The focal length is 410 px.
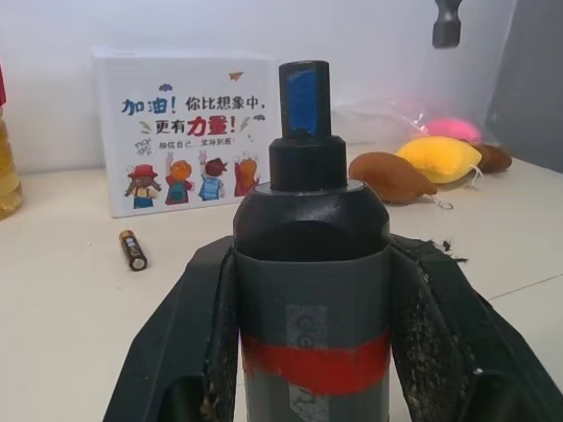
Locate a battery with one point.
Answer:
(132, 251)

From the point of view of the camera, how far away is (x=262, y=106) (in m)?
0.414

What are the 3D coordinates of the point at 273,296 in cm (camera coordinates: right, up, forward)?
(-0.2, -1.7, 8.0)

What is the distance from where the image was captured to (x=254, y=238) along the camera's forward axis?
8.1 centimetres

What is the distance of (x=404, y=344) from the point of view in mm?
81

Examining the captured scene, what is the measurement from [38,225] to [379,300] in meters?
0.384

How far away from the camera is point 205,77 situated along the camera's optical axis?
1.239ft

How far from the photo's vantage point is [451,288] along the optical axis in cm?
6.9

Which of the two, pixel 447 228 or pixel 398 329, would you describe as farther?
pixel 447 228

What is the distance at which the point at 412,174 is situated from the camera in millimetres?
470

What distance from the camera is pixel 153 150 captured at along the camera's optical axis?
1.262ft

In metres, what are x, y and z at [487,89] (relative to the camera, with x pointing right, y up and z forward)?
(0.389, 0.231, 0.779)

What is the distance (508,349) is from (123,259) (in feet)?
1.039

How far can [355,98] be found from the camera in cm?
65.5

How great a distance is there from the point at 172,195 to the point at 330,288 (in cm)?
35.6

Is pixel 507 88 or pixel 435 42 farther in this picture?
pixel 507 88

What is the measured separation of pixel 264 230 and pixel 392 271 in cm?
2.8

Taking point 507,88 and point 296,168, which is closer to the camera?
point 296,168

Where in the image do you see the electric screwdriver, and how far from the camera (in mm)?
[312,313], 79 mm
